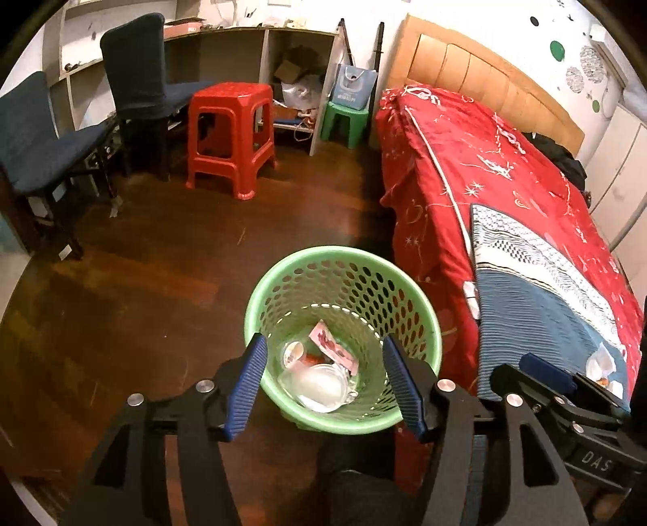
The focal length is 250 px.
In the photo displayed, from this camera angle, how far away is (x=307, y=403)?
420mm

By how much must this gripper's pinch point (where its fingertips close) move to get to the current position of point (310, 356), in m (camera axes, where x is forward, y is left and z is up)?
(0.338, 0.024, -0.123)

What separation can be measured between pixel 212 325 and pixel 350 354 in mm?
421

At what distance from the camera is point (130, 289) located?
0.675m

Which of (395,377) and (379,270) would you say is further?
(379,270)

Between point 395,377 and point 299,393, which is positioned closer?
point 395,377

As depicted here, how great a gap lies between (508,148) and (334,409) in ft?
4.638

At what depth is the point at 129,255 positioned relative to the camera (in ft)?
2.433

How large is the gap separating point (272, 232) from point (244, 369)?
880mm

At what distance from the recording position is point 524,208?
1.512 feet

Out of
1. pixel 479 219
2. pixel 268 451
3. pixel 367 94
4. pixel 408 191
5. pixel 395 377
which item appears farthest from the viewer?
pixel 367 94

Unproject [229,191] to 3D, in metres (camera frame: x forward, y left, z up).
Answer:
(1.026, 0.418, 0.379)

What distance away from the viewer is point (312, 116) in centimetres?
118.8

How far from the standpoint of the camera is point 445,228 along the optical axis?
16.02 inches

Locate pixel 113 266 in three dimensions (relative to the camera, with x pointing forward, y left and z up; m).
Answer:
(0.700, 0.796, 0.032)

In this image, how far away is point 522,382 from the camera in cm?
9.2

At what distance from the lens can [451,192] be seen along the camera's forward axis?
1.503 feet

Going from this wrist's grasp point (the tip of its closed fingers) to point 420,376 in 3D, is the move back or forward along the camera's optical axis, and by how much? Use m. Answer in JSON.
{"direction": "back", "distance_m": 0.048}

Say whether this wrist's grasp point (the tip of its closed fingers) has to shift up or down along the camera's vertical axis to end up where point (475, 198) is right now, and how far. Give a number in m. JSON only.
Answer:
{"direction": "up", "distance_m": 0.197}

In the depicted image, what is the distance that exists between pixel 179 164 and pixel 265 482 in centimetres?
143.9

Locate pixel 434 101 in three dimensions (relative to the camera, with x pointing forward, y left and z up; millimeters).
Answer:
(951, -568, 884)

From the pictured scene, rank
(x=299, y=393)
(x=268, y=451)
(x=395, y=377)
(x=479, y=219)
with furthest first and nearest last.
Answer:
(x=268, y=451), (x=299, y=393), (x=479, y=219), (x=395, y=377)

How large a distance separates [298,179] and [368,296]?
0.914 meters

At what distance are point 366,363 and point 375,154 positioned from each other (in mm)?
1437

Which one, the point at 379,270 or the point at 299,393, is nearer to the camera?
the point at 379,270

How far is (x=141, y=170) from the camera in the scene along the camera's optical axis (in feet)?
3.338

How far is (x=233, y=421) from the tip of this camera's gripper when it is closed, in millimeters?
71
